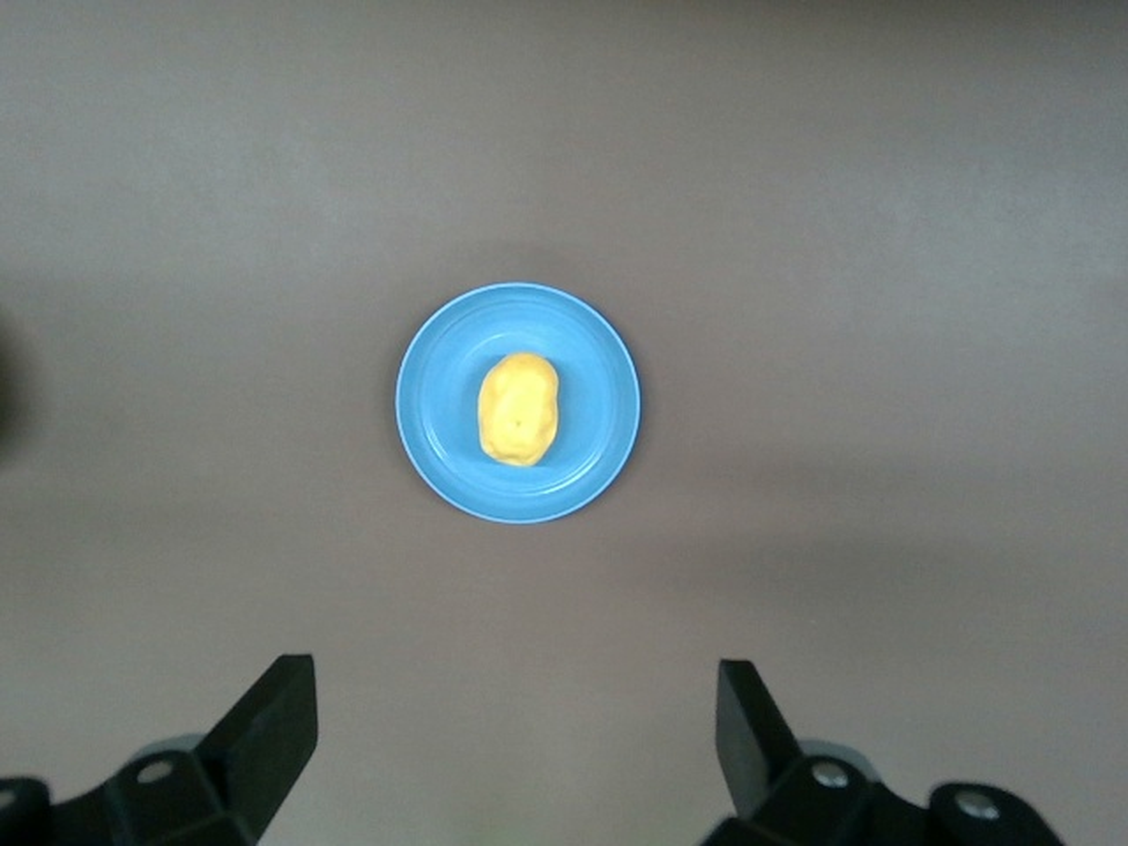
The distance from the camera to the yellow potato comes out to 0.525 m.
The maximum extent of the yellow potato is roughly 0.089 m.
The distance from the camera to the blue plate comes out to 0.560 m.
